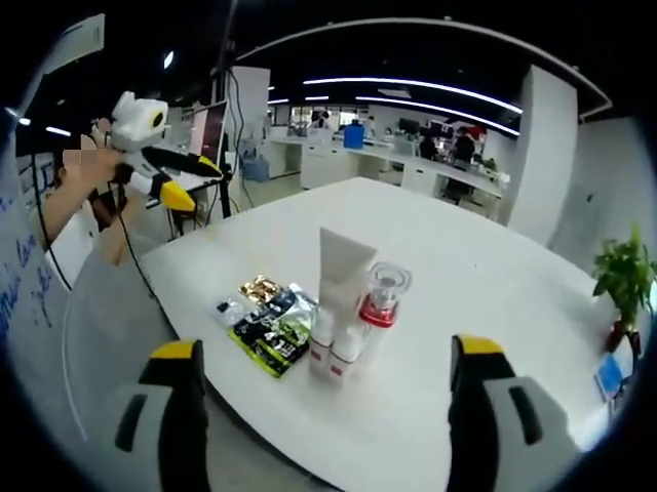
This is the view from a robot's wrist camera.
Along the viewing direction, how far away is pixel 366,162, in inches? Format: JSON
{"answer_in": 120.0}
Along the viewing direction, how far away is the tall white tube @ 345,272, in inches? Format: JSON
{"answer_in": 7.9}
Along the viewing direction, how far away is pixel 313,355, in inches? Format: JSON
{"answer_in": 9.0}
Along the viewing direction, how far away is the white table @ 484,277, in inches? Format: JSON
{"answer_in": 17.9}
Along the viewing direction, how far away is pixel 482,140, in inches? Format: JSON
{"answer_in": 136.7}
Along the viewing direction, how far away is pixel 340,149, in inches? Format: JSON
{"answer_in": 103.6}
